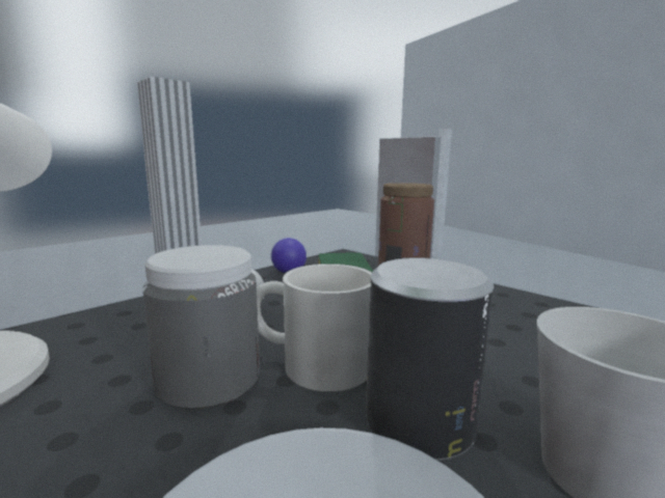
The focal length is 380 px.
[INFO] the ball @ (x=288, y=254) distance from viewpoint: 22 inches.
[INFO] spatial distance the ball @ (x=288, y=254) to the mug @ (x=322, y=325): 11 inches.
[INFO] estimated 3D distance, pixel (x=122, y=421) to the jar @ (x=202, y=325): 4 inches.
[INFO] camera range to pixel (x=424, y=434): 9 inches.
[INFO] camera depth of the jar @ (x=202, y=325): 10 inches.
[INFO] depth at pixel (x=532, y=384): 12 inches.
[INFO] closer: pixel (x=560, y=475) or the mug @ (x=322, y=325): Pixel (x=560, y=475).
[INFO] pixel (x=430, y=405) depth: 8 inches.
